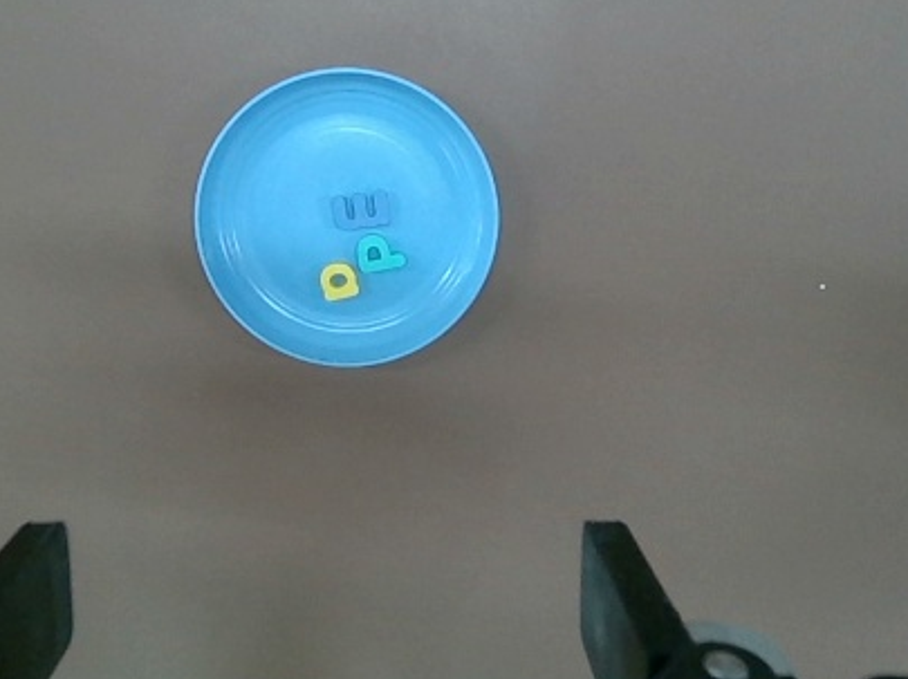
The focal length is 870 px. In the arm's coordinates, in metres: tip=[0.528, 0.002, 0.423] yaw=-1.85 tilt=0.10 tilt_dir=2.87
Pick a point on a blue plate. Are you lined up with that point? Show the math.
Blue plate: at (348, 211)
Spot straight below the gripper: (367, 185)
Error right in the picture ~ -0.014 m
Error up in the picture ~ -0.017 m
Picture right, in the arm's axes = (cos(yaw), sin(yaw)) = (cos(-1.85), sin(-1.85)) = (-0.276, -0.961)
Picture up, in the arm's axes = (-sin(yaw), cos(yaw)) = (0.961, -0.276)
Move = error right * picture right + error up * picture up = -0.014 * (-0.276, -0.961) + (-0.017) * (0.961, -0.276) = (-0.012, 0.018) m
Goal = tip + move = (0.528, 0.002) + (-0.012, 0.018) = (0.516, 0.020) m
Distance to move = sqrt((-0.012)**2 + 0.018**2) = 0.022 m
Lined up (within 0.02 m)? 0.022 >= 0.02, so no
